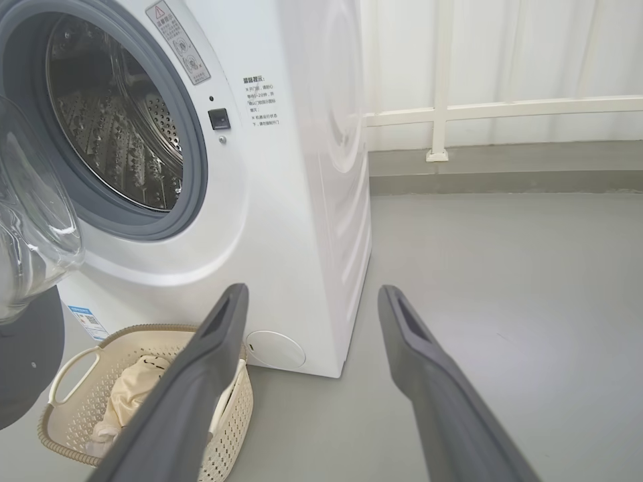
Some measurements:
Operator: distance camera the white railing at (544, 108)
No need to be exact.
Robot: The camera is separated from the white railing at (544, 108) by 107 cm.
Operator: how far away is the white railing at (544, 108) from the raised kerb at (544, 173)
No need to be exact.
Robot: Going straight from the raised kerb at (544, 173) to the white railing at (544, 108) covers 21 cm.
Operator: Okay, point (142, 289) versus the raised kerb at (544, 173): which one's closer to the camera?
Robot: Of the raised kerb at (544, 173) and point (142, 289), the one nearer the lens is point (142, 289).
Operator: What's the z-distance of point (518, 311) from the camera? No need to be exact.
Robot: Point (518, 311) has a depth from the camera of 68 cm.
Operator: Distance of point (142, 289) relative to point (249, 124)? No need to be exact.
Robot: As the crow flies, point (249, 124) to point (142, 289) is 38 cm.
